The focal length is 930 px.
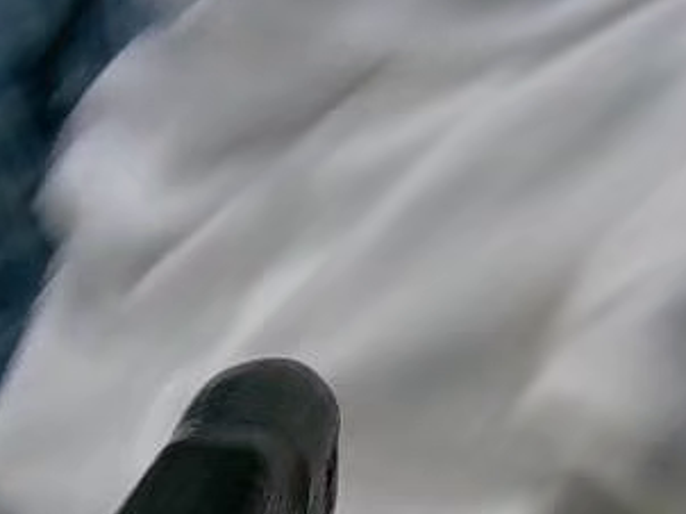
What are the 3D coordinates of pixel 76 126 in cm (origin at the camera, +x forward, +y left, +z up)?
(22.0, 5.9, 2.8)

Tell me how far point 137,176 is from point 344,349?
0.067m

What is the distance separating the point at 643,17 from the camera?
0.511ft

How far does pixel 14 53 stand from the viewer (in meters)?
0.232

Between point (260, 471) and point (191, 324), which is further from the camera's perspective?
point (191, 324)

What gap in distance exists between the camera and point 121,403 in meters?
0.178

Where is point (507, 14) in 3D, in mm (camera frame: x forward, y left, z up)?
(160, -28, 41)

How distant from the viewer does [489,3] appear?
0.526 feet

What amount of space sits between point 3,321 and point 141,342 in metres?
0.042

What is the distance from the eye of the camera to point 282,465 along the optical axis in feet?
0.263

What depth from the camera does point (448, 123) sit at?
0.158 metres

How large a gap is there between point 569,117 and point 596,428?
0.173ft

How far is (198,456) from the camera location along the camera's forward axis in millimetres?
77

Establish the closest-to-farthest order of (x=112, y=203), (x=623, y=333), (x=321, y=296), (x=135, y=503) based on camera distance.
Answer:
(x=135, y=503)
(x=623, y=333)
(x=321, y=296)
(x=112, y=203)

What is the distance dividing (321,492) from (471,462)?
0.122ft

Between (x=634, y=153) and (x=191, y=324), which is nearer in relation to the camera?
(x=634, y=153)

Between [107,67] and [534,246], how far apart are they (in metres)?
0.127

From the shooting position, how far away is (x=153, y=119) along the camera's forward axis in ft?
0.646

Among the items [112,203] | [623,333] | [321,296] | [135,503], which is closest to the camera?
[135,503]

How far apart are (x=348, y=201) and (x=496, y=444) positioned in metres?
0.052

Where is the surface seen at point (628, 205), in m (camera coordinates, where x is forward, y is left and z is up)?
(0.137, -0.043, 0.008)

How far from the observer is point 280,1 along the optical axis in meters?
0.177

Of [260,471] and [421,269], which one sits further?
[421,269]
